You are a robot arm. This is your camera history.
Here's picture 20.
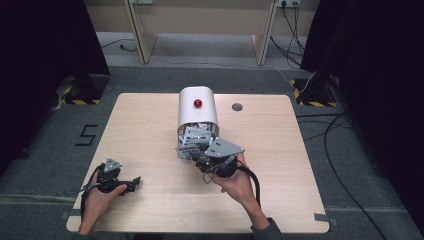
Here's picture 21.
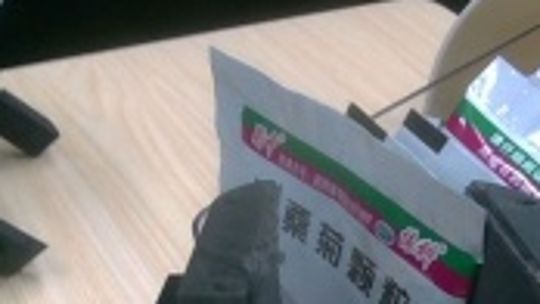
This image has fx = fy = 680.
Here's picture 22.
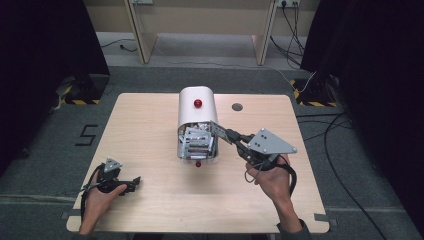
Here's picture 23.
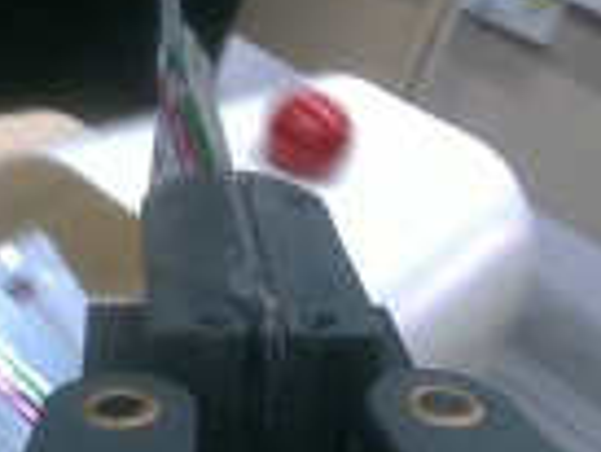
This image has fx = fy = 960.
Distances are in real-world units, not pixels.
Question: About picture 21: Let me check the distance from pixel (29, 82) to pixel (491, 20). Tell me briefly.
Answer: The distance from pixel (29, 82) to pixel (491, 20) is 36 centimeters.

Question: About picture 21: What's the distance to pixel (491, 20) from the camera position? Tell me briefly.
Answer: In camera coordinates, pixel (491, 20) has a depth of 17 centimeters.

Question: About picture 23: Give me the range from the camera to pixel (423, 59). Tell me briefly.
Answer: The camera is separated from pixel (423, 59) by 170 centimeters.

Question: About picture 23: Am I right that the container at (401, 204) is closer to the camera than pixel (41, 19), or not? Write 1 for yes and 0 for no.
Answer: 1

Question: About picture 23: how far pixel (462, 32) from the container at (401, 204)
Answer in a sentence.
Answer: The distance from pixel (462, 32) to the container at (401, 204) is 143 centimeters.

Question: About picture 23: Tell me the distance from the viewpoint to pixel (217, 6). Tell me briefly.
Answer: Along the camera's viewing axis, pixel (217, 6) is 140 centimeters out.

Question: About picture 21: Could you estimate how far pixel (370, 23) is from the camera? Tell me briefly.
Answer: The z-distance from the camera to pixel (370, 23) is 59 centimeters.

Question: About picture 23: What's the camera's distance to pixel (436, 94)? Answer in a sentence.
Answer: Relative to the camera, pixel (436, 94) sits at a depth of 171 centimeters.

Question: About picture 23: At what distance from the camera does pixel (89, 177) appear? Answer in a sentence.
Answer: The distance from the camera to pixel (89, 177) comes out to 23 centimeters.

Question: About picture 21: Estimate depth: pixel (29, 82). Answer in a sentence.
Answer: The estimated depth of pixel (29, 82) from the camera is 46 centimeters.

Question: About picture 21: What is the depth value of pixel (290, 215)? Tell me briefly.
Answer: Measured from the camera, pixel (290, 215) is 11 centimeters away.

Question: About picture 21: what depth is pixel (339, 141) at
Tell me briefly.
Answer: The camera depth at pixel (339, 141) is 9 centimeters.

